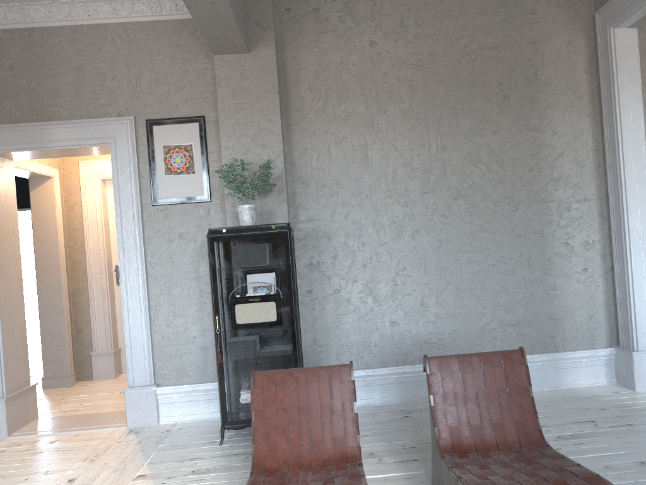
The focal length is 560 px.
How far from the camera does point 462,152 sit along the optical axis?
448 centimetres

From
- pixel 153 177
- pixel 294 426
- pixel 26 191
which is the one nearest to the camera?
pixel 294 426

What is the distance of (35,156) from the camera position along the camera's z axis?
4.56m

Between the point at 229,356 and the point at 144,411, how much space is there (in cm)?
108

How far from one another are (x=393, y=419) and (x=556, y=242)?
1927 mm

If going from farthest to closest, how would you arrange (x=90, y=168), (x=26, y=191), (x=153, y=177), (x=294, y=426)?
(x=26, y=191)
(x=90, y=168)
(x=153, y=177)
(x=294, y=426)

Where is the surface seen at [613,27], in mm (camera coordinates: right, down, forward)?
(2031, -1638, 4260)

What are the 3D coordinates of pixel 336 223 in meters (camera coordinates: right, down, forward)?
(-0.08, -0.15, 4.43)

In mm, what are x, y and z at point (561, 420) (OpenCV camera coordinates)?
(1433, 1193, 3741)

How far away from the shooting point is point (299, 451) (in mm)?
2572

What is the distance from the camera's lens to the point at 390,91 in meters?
4.46

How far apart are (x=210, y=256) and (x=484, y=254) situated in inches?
84.6

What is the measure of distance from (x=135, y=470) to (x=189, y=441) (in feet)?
1.64

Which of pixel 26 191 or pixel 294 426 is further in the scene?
pixel 26 191

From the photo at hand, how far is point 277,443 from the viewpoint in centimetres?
259

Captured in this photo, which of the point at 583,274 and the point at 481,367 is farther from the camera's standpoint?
the point at 583,274

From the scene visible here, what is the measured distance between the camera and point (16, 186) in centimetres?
890

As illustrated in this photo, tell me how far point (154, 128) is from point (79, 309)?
9.09ft

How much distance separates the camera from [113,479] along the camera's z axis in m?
3.33

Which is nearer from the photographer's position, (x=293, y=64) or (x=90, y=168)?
(x=293, y=64)

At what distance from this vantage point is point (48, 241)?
585 centimetres

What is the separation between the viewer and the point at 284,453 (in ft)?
8.43

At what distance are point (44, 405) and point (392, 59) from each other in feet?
14.5
